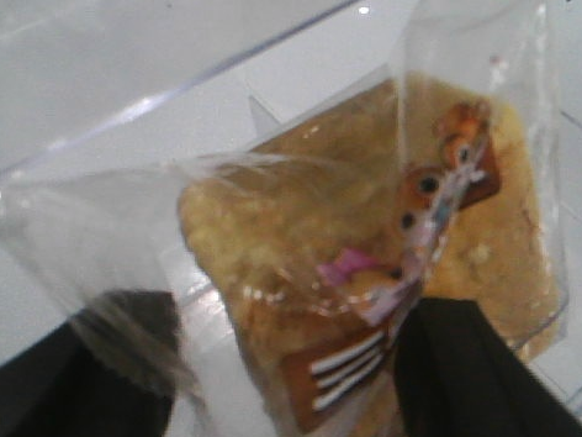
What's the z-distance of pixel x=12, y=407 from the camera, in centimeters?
Pixel x=12, y=407 sits about 7.6 centimetres away.
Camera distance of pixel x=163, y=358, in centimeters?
The camera is 9.7 centimetres from pixel x=163, y=358.
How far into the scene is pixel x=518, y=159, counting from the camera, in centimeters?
Depth: 13.5 centimetres.
